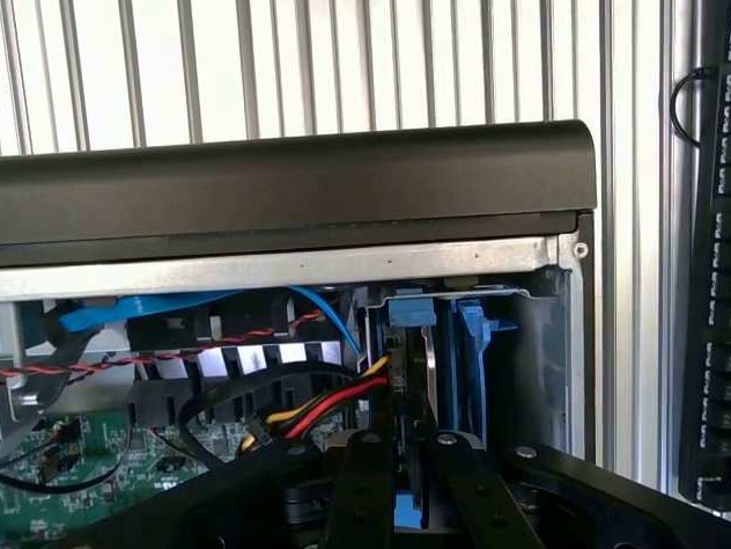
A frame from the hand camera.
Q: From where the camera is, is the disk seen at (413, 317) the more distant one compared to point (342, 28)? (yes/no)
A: No
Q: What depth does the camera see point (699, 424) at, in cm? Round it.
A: 31
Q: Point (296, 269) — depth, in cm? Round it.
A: 15
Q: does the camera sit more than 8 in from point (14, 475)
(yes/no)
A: Yes
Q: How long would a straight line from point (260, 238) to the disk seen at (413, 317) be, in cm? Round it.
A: 6
